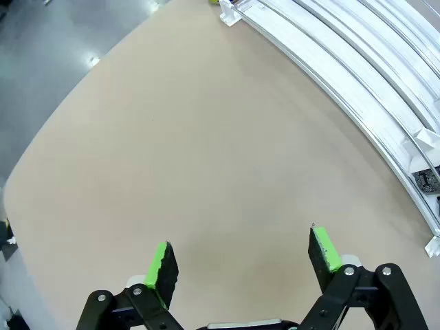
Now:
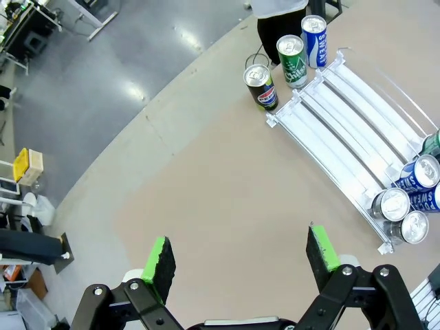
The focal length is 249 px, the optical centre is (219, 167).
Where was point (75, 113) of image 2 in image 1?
[23, 81]
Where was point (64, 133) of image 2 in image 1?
[11, 104]
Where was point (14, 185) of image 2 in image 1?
out of view
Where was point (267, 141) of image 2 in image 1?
[219, 46]
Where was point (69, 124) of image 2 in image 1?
[16, 93]
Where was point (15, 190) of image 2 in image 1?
out of view
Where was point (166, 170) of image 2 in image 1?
[59, 112]
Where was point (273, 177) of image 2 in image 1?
[230, 106]
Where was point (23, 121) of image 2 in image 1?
out of view
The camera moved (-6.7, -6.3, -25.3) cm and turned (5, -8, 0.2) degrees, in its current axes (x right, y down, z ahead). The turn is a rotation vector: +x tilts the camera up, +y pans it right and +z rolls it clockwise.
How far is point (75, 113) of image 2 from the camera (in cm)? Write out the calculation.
Same point in image 1: (23, 81)
Lens distortion: too large to triangulate
Estimated depth ~ 219.6 cm
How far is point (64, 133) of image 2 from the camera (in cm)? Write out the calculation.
Same point in image 1: (11, 104)
Lens distortion: too large to triangulate
Estimated depth ~ 220.0 cm
